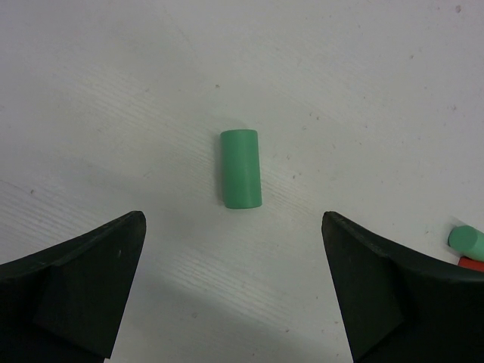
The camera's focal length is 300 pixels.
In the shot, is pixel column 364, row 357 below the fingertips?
yes
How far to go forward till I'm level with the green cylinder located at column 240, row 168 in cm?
around 7.7 centimeters
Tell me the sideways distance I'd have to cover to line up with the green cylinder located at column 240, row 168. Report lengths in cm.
right: 0.4 centimeters
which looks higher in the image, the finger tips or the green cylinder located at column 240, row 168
the green cylinder located at column 240, row 168
